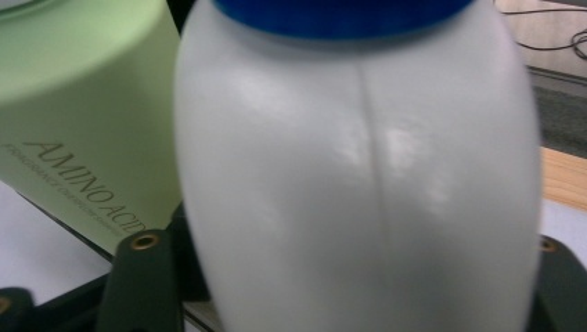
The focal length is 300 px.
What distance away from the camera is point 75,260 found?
0.781ft

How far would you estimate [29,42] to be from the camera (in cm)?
7.6

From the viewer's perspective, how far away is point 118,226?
11.1 cm

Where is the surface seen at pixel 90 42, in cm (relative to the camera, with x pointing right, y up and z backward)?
(-5.5, 3.3, -8.1)

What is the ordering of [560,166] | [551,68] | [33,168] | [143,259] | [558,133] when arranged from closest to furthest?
[143,259] → [33,168] → [560,166] → [558,133] → [551,68]

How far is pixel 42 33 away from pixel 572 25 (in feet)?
6.565

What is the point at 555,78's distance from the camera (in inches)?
48.81

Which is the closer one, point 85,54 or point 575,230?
point 85,54

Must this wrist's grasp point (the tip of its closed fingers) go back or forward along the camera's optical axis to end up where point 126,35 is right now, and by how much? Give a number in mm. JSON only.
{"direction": "back", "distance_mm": 28}

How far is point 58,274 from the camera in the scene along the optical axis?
232 millimetres

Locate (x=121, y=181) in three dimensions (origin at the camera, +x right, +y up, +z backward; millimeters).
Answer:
(-60, -6, -104)

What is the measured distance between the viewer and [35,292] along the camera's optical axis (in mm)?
225

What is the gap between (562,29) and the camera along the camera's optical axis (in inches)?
54.71

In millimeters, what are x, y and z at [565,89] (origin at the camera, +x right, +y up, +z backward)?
(1095, 307, -1201)

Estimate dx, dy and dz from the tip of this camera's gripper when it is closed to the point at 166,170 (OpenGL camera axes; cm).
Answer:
(-4.9, 0.5, 1.6)

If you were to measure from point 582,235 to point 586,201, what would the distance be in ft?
0.172

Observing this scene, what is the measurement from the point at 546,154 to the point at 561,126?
3.610ft

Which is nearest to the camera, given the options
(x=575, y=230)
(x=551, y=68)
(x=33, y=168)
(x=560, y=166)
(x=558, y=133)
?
(x=33, y=168)

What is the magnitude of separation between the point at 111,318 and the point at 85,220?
2.91 inches

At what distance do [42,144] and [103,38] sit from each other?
1.36 inches

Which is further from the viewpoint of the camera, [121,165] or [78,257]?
[78,257]

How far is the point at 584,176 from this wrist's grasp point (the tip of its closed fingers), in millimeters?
308

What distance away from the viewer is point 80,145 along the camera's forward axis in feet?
0.293

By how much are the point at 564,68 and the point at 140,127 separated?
170.4cm

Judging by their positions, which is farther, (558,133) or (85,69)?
(558,133)

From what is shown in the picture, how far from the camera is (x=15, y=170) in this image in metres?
0.090

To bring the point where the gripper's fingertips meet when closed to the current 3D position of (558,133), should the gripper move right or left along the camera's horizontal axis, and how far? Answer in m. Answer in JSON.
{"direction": "right", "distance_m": 0.953}
